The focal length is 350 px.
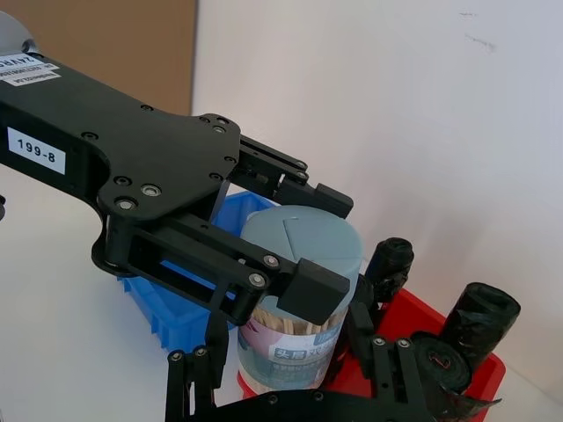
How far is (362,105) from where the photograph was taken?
0.518 m

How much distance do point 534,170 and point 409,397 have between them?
1.272 ft

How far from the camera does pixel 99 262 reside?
11.8cm

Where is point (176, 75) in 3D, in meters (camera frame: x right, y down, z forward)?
(-0.233, -0.307, 0.776)

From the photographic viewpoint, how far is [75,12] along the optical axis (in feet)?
1.969

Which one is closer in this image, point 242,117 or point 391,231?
point 391,231

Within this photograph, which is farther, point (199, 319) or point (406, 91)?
point (406, 91)

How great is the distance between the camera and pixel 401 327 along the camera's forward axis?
0.444 m

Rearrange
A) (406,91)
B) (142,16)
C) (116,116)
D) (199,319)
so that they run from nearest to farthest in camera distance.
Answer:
1. (116,116)
2. (199,319)
3. (406,91)
4. (142,16)

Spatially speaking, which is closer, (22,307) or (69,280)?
(22,307)

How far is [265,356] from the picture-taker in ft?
0.482

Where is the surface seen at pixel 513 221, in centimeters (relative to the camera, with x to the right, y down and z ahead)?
(27.9, 1.3, 41.2)

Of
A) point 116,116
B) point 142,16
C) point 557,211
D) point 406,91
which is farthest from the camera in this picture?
point 142,16

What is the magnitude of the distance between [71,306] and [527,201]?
54.4 centimetres

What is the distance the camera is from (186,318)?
13.20 inches

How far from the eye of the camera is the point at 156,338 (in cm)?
38.8

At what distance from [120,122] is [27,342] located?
34.5 cm

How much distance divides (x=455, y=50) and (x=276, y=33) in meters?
0.311

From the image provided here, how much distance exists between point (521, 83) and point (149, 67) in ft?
2.187

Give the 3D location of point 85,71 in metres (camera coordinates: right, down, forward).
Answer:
(-0.373, -0.269, 0.659)

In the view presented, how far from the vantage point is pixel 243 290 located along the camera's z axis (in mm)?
116

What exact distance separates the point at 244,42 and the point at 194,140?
0.592 metres

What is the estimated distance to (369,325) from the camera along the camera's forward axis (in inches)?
5.12
